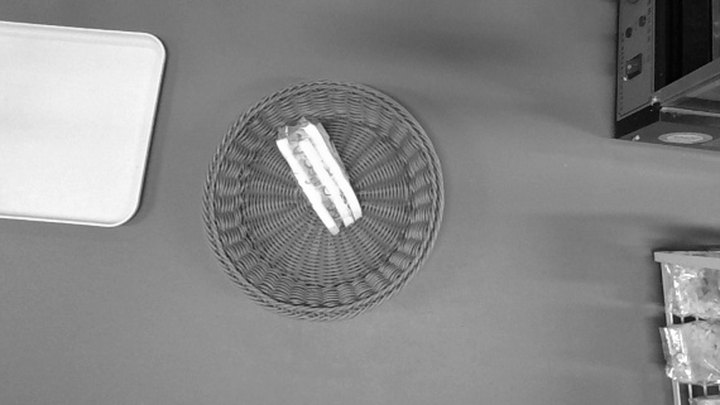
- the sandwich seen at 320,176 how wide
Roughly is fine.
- 5 cm
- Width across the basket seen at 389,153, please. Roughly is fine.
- 29 cm
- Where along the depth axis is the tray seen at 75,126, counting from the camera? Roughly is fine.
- 65 cm
